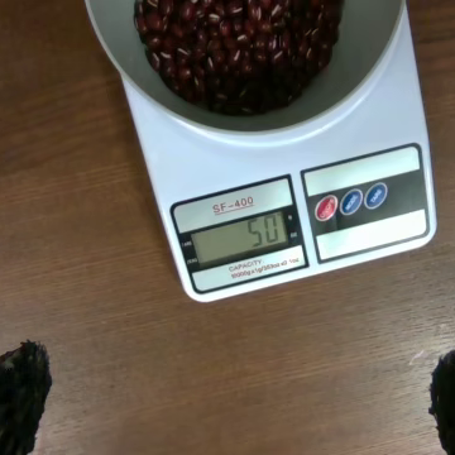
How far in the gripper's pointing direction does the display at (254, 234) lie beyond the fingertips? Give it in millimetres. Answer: 135 millimeters
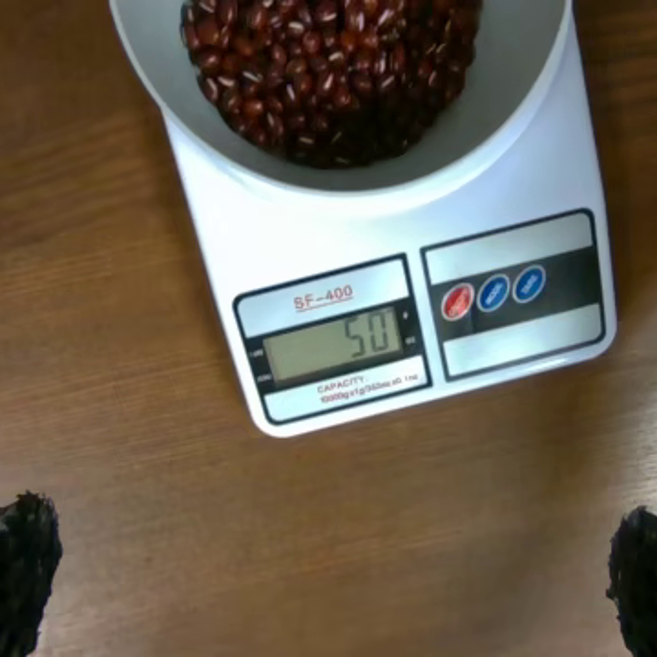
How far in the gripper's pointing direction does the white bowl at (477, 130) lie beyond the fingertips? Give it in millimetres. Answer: 103 millimeters
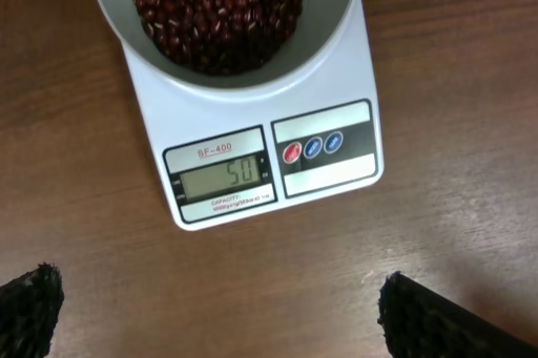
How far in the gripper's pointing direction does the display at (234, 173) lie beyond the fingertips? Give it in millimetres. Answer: 135 millimeters
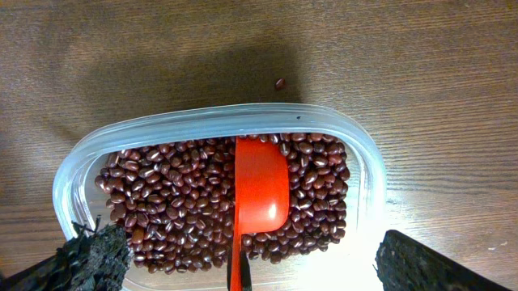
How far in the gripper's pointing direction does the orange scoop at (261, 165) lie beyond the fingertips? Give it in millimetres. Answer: 50 millimeters
